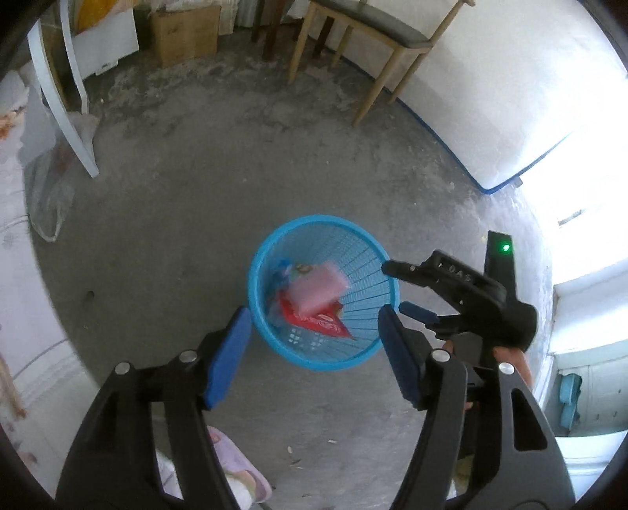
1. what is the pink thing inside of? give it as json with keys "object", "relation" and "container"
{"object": "pink thing", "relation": "in", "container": "blue basket"}
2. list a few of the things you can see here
blue basket, wooden chair, cardboard box, plastic bag, black gripper
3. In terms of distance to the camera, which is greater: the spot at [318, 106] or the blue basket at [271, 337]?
the spot at [318, 106]
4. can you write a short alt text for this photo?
gripper above a blue basket on a concrete floor
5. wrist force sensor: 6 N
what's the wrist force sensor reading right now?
the wrist force sensor reads 6 N.
